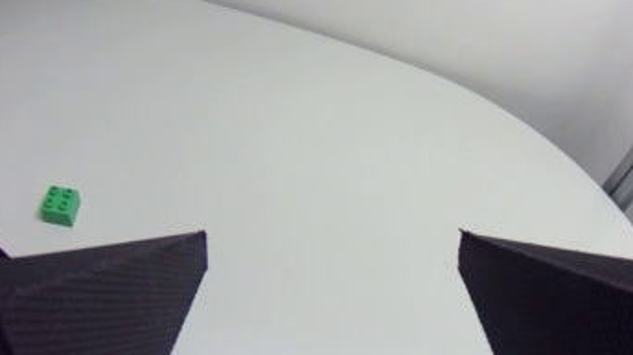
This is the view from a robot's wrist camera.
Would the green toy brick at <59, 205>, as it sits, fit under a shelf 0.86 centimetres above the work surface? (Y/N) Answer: N.
